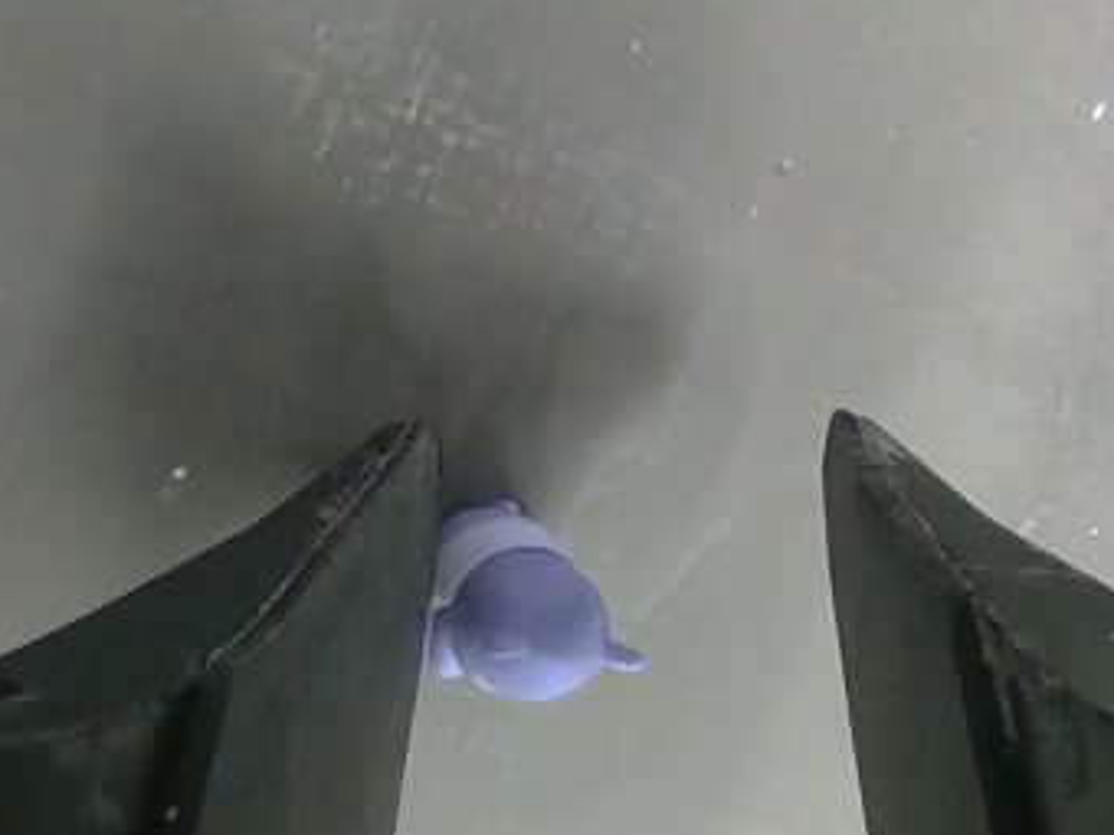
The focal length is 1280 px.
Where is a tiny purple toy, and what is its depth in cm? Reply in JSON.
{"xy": [516, 610], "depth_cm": 14.2}
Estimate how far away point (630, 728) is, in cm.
17.8
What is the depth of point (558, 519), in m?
0.17
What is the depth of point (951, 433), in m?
0.20
